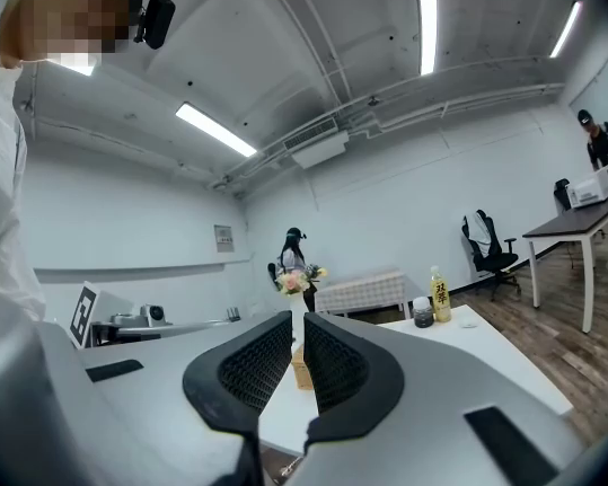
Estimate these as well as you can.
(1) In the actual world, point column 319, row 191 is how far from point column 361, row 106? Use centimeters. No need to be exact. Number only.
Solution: 165
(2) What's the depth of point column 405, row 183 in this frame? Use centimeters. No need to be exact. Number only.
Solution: 249
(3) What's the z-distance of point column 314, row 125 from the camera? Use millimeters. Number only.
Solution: 2148
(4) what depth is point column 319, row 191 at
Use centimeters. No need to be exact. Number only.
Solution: 311
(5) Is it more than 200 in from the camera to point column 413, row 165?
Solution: no
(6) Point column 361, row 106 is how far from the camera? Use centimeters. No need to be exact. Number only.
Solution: 219
